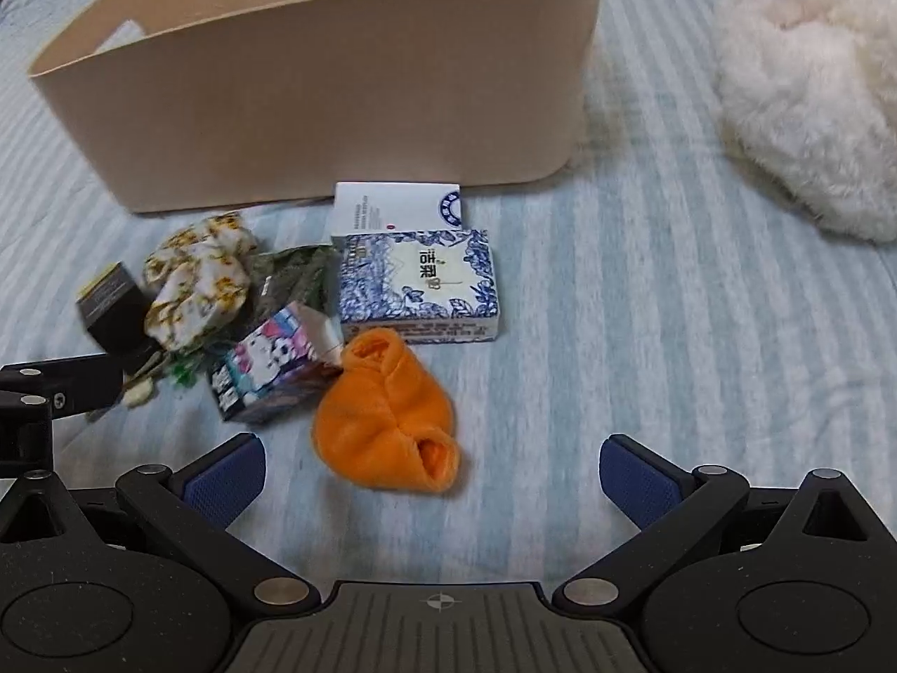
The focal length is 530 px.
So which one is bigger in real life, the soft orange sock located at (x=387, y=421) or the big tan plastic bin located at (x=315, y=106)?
The big tan plastic bin

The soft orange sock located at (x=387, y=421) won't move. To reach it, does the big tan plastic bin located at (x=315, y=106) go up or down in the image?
Down

